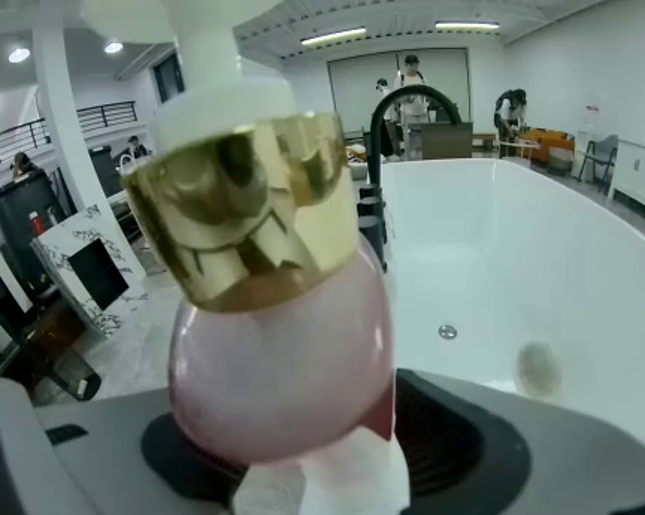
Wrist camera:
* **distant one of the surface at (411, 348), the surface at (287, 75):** surface at (287, 75)
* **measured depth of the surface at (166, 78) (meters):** 5.57
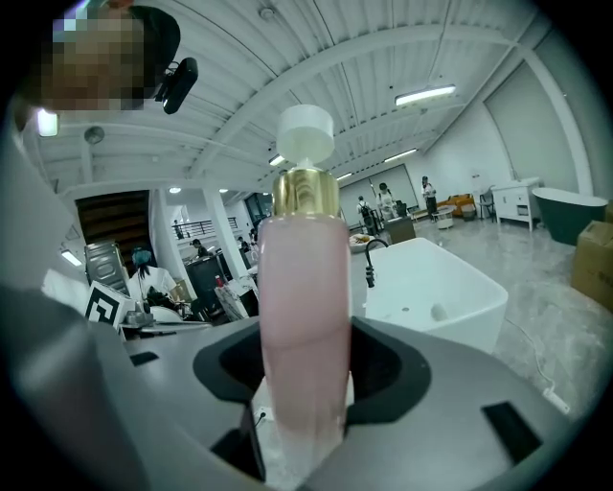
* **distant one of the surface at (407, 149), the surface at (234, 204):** surface at (234, 204)
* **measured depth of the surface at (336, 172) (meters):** 4.95
